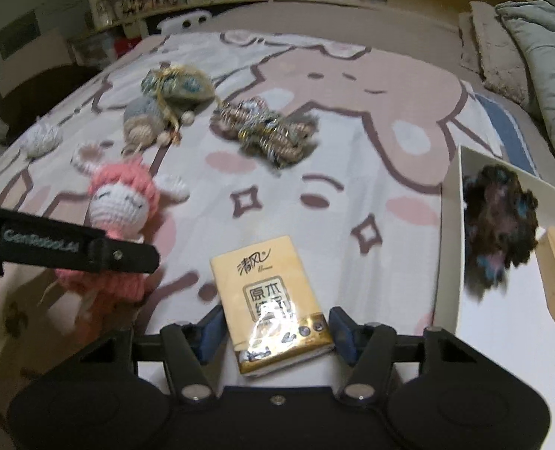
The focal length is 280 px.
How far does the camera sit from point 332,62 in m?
0.386

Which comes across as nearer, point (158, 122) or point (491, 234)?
point (491, 234)

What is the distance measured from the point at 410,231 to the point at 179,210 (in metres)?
0.184

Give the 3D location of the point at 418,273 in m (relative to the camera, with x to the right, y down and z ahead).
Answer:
(0.100, 0.033, 0.177)

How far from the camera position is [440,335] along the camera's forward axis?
0.075 m

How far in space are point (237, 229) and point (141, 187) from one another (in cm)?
7.8

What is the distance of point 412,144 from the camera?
262 millimetres

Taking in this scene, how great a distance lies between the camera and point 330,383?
13.8 cm

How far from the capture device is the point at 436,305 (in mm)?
158

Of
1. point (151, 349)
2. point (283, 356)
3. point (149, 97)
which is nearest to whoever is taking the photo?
point (151, 349)

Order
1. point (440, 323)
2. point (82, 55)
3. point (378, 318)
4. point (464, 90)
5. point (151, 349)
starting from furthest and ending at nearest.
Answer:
point (82, 55) → point (464, 90) → point (378, 318) → point (440, 323) → point (151, 349)

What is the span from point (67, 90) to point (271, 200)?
3.724 feet

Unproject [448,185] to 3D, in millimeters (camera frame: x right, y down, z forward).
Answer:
(144, -36, 202)

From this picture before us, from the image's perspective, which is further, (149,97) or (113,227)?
(149,97)

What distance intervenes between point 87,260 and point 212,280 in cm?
9.2

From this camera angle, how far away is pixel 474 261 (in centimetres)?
15.7

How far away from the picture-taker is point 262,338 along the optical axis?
0.116m

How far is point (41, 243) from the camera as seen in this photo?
3.26 inches

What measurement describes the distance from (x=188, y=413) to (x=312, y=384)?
114 mm

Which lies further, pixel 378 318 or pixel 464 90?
pixel 464 90

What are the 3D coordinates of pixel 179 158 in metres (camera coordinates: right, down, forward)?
(-0.096, -0.067, 0.257)

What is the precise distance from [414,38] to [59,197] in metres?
0.838

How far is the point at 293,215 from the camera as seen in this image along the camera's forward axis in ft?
0.702
